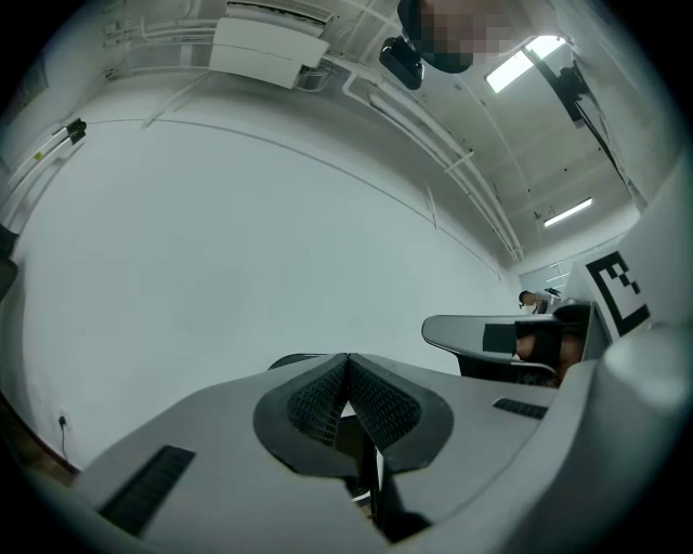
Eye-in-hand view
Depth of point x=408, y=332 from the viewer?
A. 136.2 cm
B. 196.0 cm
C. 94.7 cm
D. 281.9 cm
C

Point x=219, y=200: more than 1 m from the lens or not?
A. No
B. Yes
A

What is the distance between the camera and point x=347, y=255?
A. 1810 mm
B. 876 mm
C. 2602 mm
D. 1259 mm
B

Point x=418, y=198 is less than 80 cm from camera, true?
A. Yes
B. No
B

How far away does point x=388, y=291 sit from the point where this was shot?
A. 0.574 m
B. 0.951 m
B

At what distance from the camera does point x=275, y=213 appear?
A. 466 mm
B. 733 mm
B

